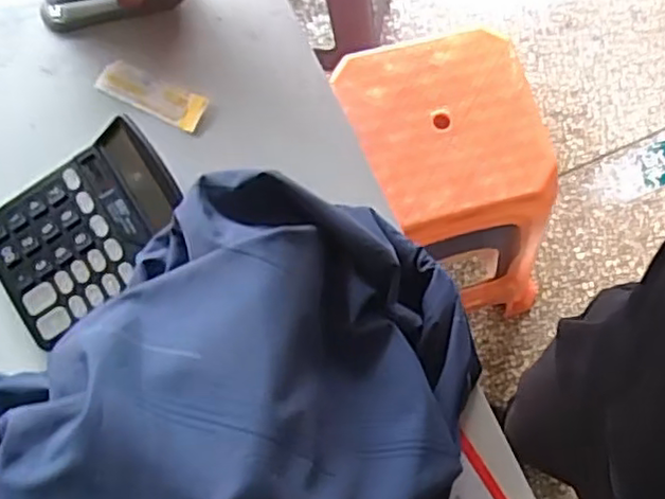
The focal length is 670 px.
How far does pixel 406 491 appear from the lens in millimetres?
360

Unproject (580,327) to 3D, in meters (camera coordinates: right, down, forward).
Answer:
(0.204, 0.064, 0.527)

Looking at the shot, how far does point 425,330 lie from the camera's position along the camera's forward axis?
1.398 ft

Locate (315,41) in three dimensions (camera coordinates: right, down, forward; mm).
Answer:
(-31, -449, 1560)

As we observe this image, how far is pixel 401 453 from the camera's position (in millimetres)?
375

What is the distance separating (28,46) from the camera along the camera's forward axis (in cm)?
58.4

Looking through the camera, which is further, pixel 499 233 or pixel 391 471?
pixel 499 233

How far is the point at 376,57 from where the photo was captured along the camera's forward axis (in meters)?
0.992

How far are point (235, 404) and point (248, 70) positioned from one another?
1.039 feet

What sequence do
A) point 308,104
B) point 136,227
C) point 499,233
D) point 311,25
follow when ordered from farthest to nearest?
point 311,25 > point 499,233 > point 308,104 > point 136,227

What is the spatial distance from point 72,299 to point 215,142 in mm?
163

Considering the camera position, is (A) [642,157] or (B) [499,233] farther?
(A) [642,157]

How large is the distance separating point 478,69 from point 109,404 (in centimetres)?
80.7

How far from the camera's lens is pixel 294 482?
0.323 meters

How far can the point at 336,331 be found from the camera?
402 millimetres

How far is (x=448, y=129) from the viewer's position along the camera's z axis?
94.2 cm

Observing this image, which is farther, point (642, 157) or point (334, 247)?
point (642, 157)

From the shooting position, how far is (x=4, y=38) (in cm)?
58.8

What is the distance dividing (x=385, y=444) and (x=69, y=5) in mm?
431

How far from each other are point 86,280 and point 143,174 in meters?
0.085

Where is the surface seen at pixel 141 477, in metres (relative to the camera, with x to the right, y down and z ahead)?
(-0.086, 0.104, 0.300)

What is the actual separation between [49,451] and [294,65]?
1.211 feet

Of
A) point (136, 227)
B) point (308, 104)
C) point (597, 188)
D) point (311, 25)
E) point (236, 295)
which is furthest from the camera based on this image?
point (311, 25)
